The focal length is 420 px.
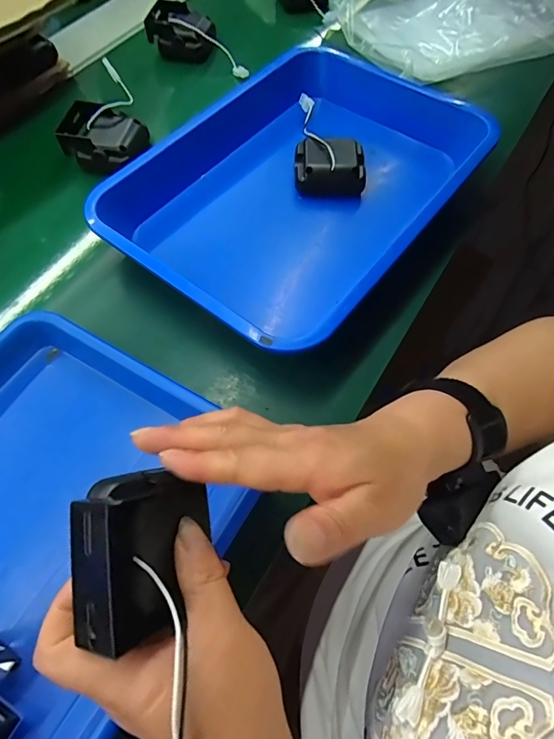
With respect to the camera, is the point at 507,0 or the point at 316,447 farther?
the point at 507,0

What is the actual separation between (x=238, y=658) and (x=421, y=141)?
1.707ft

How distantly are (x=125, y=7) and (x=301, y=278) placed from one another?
2.268 ft

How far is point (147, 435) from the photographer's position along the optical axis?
221 millimetres

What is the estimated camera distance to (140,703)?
168 millimetres

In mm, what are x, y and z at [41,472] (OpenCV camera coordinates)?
(-184, 80, 331)

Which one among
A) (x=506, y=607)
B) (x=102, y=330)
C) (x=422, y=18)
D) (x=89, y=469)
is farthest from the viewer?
(x=422, y=18)

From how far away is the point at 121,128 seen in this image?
1.533ft

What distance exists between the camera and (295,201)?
1.453 ft

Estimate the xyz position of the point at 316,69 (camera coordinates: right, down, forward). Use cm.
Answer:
(4.7, -35.6, 50.3)

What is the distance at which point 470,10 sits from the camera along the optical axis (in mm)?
596

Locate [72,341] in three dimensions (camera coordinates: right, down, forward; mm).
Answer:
(-169, -23, 350)

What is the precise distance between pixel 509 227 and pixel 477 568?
930 mm

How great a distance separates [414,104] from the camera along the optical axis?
18.59 inches

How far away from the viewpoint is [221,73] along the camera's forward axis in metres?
0.59

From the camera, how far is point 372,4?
2.025 feet

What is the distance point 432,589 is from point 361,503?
9.5 cm

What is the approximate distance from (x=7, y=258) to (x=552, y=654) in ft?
1.72

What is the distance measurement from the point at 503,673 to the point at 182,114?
781mm

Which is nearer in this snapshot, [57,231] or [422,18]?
[57,231]

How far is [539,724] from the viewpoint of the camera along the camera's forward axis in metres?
0.17

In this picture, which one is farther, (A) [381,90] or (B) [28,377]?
(A) [381,90]

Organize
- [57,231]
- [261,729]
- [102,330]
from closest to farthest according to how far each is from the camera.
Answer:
[261,729]
[102,330]
[57,231]
